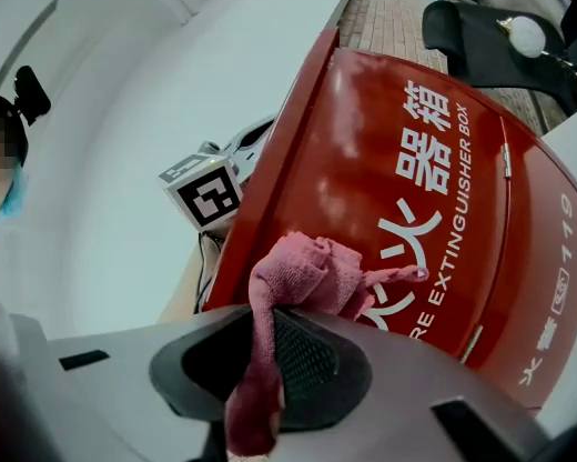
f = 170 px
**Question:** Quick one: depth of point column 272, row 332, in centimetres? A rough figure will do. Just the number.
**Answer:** 10

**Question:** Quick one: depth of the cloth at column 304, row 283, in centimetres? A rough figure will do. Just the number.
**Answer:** 10

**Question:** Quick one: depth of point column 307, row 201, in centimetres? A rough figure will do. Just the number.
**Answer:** 12

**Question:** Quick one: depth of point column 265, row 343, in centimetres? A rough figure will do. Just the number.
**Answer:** 10

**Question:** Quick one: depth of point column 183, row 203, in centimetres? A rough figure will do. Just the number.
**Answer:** 14

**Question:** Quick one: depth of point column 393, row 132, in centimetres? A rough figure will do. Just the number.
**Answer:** 11

